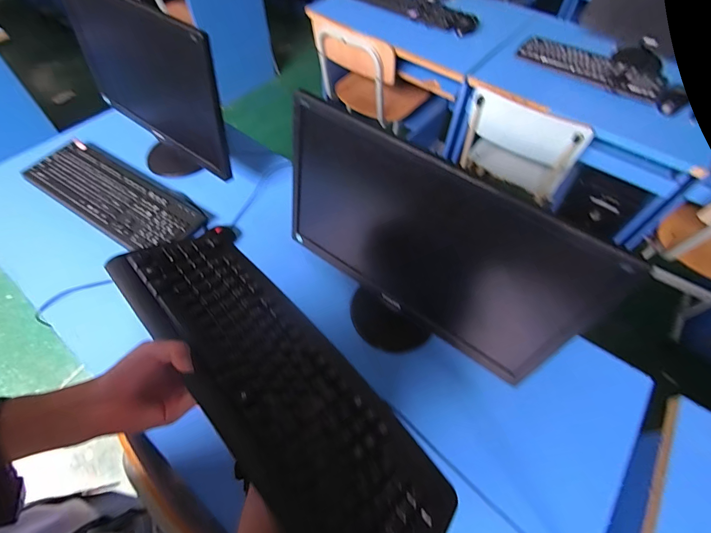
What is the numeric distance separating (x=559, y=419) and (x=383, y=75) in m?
1.283

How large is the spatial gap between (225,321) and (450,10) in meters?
1.552

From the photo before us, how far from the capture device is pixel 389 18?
143.4cm

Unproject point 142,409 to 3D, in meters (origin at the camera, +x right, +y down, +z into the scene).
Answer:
(-0.202, 0.136, 0.340)

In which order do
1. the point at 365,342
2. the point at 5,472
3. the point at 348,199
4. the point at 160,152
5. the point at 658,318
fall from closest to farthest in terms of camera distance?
the point at 5,472 < the point at 365,342 < the point at 348,199 < the point at 160,152 < the point at 658,318

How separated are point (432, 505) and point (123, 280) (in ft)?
1.338

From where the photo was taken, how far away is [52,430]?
31.5 centimetres

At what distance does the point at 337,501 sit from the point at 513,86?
1.395m

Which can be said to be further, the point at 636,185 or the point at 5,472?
the point at 636,185

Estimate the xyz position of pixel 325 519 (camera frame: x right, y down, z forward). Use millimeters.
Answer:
(-26, 213, 300)

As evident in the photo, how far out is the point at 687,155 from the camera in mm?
1110

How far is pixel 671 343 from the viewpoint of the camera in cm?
160.9

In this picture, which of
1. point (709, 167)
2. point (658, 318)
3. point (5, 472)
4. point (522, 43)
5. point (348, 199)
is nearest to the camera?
point (5, 472)

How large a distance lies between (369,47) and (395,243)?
0.873 meters

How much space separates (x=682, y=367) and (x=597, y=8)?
61.82 inches

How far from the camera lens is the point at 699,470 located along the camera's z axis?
21.93 inches

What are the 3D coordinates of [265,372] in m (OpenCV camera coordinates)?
(-0.095, 0.111, 0.375)

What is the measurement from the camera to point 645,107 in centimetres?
115.2

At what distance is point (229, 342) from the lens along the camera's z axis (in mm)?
391

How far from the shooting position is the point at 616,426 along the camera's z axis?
602 millimetres

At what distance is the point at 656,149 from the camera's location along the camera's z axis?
1.131m

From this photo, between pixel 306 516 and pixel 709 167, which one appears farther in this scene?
pixel 709 167
